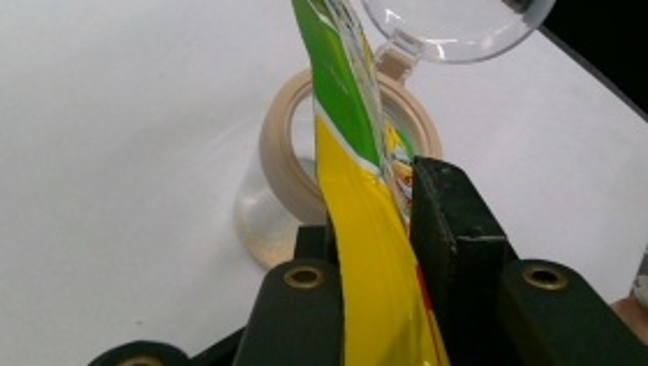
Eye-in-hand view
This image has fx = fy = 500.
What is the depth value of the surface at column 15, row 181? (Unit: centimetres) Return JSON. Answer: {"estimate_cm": 25.5}
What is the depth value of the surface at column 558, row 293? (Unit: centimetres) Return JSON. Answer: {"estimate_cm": 7.0}
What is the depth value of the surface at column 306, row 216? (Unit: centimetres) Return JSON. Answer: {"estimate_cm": 20.5}
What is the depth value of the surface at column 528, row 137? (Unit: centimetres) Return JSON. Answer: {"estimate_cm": 37.1}
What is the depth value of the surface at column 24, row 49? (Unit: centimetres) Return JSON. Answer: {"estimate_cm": 28.5}
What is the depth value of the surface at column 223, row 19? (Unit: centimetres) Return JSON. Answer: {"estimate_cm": 33.5}
